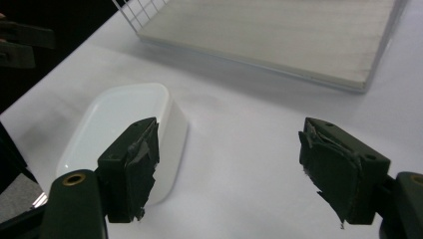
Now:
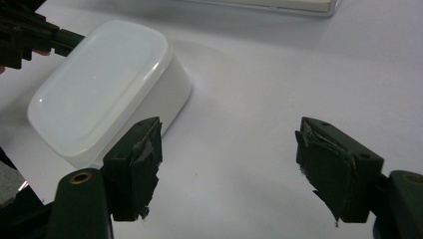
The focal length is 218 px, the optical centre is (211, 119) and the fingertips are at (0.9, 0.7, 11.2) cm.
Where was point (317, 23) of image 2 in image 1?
[351, 97]
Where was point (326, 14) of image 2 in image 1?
[360, 90]
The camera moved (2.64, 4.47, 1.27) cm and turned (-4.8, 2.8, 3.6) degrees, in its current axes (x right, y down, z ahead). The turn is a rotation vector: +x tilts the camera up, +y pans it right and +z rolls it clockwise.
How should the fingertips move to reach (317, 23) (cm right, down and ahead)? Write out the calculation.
Same point in image 1: (351, 97)
Lens distortion: small
With the camera's turn undone = (351, 97) rotated by (4.8, -2.8, -3.6) degrees = (336, 71)
Parallax in y = 71 - 23 = 48 px
Pixels from centre = 71 - 119 = -48 px
Depth = (focal length × move down - pixels from centre × move ahead) / parallax = (218 × 4.47 - (-48) × 1.27) / 48 = (974.46 - (-60.96)) / 48 = 1035.42 / 48 = 21.6 cm
Right of the camera ≈ 10.7 cm
Down from the camera ≈ -9.7 cm
Offset = (right, down, depth) - fingertips = (10.7, -9.7, 21.6) - (0.9, 0.7, 11.2) = (9.8, -10.4, 10.4) cm
Would the fingertips close on that exact spot? no
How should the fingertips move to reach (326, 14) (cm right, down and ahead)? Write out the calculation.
Same point in image 1: (360, 90)
Lens distortion: small
With the camera's turn undone = (360, 90) rotated by (4.8, -2.8, -3.6) degrees = (344, 63)
Parallax in y = 63 - 14 = 49 px
Pixels from centre = 63 - 119 = -56 px
Depth = (focal length × move down - pixels from centre × move ahead) / parallax = (218 × 4.47 - (-56) × 1.27) / 49 = (974.46 - (-71.12)) / 49 = 1045.58 / 49 = 21.3 cm
Right of the camera ≈ 11.4 cm
Down from the camera ≈ -10.4 cm
Offset = (right, down, depth) - fingertips = (11.4, -10.4, 21.3) - (0.9, 0.7, 11.2) = (10.5, -11.1, 10.1) cm
Would the fingertips close on that exact spot? no
